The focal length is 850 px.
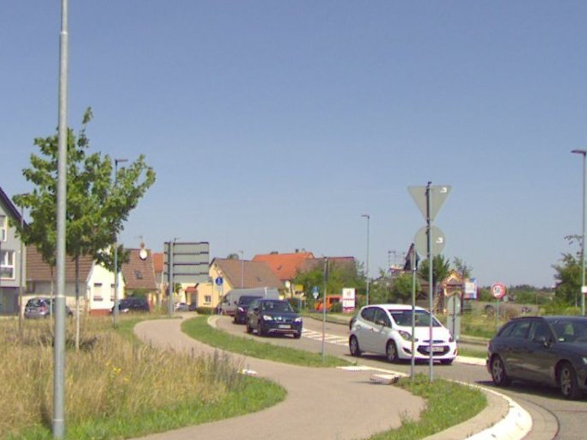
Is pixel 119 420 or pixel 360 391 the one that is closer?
pixel 119 420

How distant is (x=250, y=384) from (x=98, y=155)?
26.2ft

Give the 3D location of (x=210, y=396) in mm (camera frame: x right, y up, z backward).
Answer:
(-1318, -2730, -13654)

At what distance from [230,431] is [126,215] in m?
12.7

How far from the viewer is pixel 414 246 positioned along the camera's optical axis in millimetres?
18652

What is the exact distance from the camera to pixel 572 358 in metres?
16.5

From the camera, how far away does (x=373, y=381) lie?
62.1 ft

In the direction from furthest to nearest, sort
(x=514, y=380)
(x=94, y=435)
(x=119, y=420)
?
(x=514, y=380)
(x=119, y=420)
(x=94, y=435)

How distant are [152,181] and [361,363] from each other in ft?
23.7

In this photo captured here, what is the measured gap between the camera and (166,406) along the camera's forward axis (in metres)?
12.2

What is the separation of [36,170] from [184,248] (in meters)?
44.0

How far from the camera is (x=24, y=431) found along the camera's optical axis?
9.38m

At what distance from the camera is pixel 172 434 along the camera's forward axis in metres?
10.1

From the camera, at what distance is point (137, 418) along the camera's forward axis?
1087 cm

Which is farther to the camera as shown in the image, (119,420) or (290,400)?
(290,400)

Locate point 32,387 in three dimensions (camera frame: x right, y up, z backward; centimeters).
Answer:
(-332, -205, -1044)

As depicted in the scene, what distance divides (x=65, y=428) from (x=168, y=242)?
55.5 metres

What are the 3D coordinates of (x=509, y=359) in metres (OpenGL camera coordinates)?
(4.33, -2.81, -18.76)

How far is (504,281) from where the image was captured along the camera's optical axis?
39.9 metres

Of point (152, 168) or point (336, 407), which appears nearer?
point (336, 407)

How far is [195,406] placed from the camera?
12.6 meters

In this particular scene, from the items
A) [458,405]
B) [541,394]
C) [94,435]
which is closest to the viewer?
[94,435]

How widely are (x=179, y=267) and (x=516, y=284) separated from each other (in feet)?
100.0
